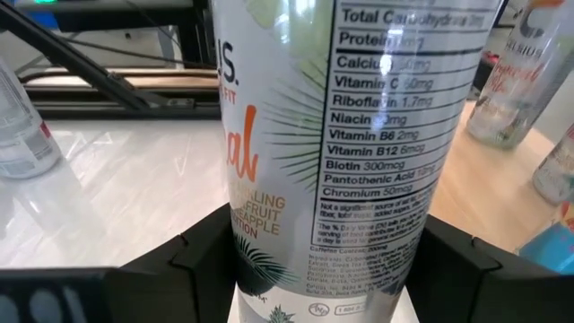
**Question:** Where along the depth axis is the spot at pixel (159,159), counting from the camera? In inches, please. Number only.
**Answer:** 13.4

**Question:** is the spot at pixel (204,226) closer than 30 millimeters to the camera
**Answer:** no

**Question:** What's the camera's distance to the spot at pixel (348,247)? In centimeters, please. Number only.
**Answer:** 6.6

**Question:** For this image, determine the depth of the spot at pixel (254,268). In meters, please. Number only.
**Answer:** 0.077

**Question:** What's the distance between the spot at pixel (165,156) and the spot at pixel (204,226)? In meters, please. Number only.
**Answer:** 0.294

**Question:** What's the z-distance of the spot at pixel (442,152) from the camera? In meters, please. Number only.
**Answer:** 0.065

